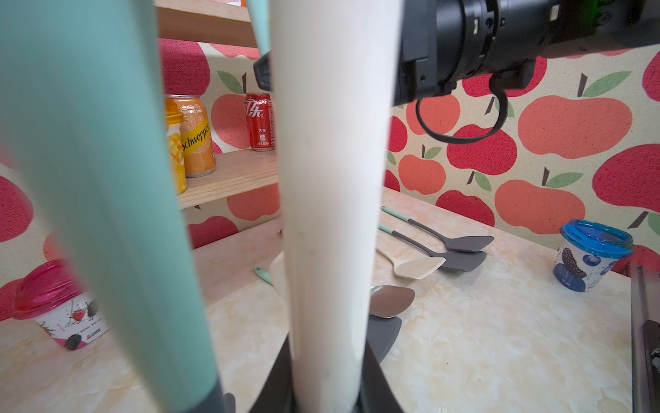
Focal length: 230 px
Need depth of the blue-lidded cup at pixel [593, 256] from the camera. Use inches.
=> 16.6 inches
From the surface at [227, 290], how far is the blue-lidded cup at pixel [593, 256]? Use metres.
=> 0.689 metres
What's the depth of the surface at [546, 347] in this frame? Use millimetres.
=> 360 millimetres
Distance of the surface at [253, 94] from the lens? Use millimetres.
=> 496 millimetres
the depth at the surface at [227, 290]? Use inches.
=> 18.0 inches
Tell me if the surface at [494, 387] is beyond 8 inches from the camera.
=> yes
